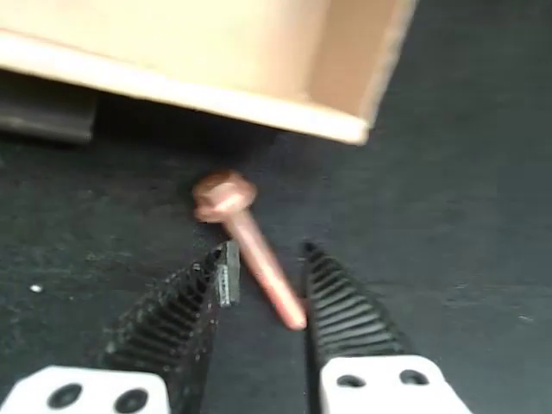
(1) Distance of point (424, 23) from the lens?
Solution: 0.132 meters.
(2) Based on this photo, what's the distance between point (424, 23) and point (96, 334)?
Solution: 0.149 meters.
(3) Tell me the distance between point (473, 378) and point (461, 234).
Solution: 0.075 meters.
